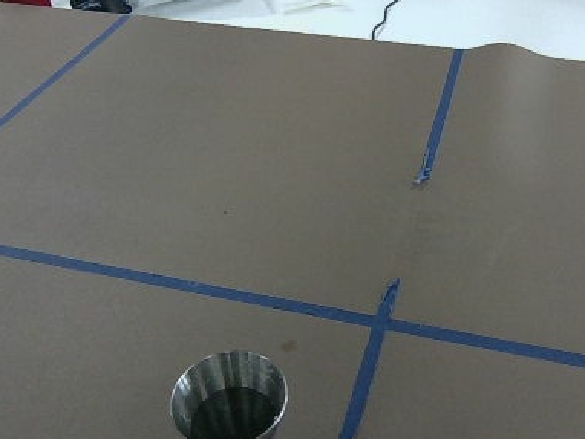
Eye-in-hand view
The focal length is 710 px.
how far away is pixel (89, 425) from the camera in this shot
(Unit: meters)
About 0.427 m.

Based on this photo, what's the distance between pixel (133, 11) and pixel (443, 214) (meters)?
About 0.753 m, straight-line.

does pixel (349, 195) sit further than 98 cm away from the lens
Nope

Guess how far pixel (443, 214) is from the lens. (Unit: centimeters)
54.8 cm or so.

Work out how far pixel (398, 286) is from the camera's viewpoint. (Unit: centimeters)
Maybe 49.3 cm.

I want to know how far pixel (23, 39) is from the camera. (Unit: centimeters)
It's roughly 82.5 cm from the lens.

